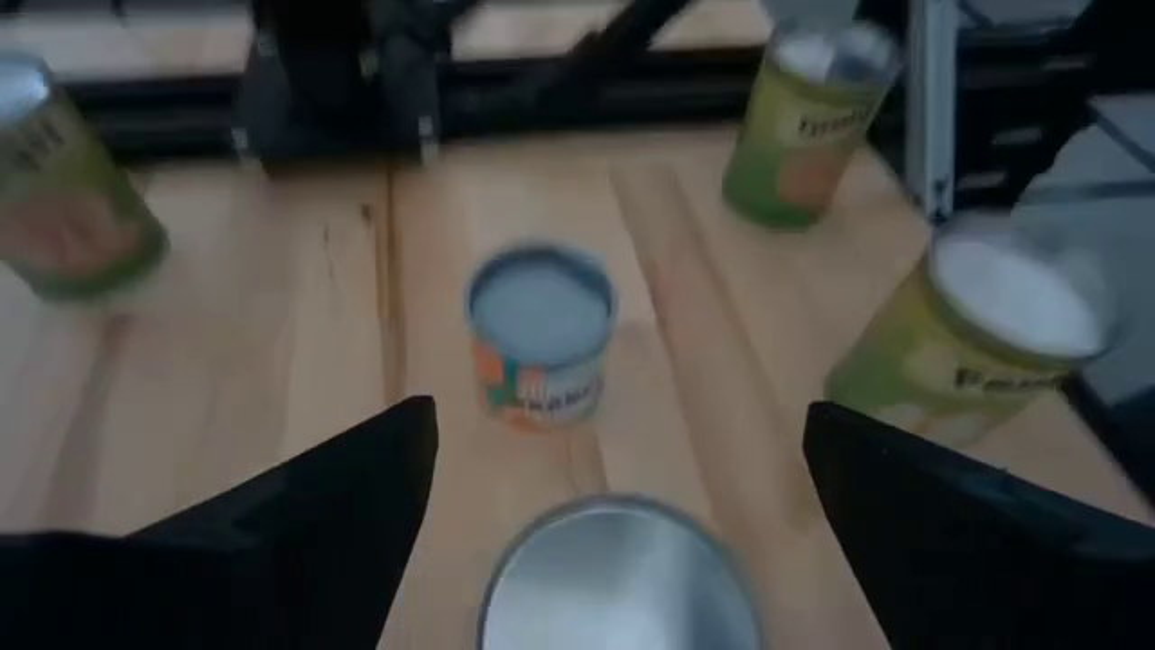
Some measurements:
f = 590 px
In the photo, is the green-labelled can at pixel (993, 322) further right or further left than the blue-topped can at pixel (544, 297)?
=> right
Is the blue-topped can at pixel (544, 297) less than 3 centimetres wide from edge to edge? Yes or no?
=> no
